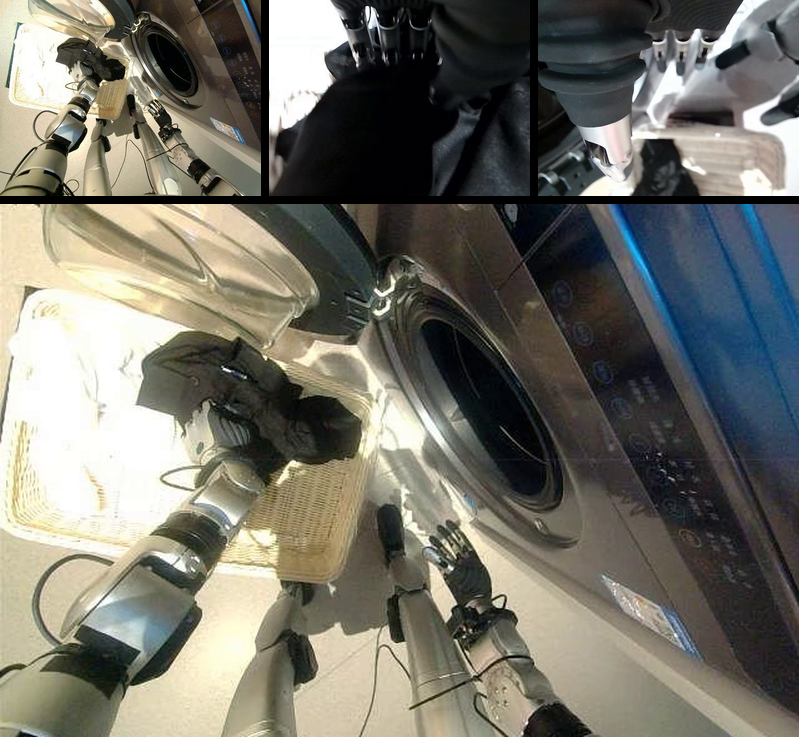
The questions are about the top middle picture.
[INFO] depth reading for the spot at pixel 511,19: 55mm.
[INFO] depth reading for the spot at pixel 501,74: 76mm.
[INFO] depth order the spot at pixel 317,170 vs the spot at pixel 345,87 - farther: The spot at pixel 345,87.
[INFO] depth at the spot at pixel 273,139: 124mm.
